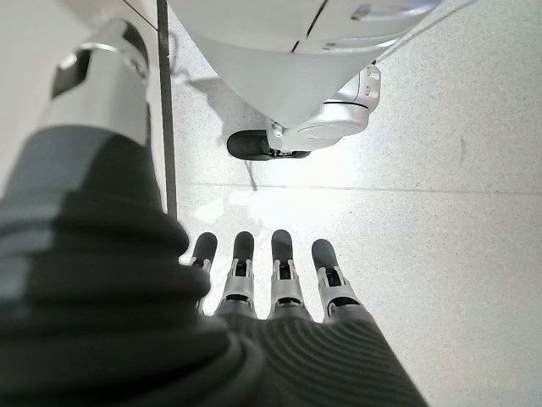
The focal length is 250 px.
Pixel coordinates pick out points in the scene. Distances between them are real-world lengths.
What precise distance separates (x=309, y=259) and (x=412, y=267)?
227mm

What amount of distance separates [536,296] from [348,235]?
0.441 m

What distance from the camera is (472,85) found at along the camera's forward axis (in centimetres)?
48.4

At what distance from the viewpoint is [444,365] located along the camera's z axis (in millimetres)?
598

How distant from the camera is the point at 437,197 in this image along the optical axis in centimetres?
53.2

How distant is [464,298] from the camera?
0.564 m

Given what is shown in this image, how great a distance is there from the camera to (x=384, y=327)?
597mm

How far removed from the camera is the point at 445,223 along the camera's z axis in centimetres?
54.0

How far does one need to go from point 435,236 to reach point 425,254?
1.81 inches

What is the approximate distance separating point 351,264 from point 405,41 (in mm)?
467

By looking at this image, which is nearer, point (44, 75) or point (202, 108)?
point (44, 75)

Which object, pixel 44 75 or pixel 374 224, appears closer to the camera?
pixel 44 75

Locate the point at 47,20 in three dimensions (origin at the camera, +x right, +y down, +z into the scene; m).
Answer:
(-0.198, -0.181, 0.239)

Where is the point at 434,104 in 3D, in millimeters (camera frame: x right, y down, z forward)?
(366, -202, 498)

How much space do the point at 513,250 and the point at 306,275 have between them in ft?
1.450

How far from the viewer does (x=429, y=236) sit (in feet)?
1.801

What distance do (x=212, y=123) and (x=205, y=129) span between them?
0.020m

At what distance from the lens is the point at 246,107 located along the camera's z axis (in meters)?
0.531

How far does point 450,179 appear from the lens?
0.523 meters

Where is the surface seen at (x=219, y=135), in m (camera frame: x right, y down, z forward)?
(-0.066, -0.155, 0.548)

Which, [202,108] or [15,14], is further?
[202,108]
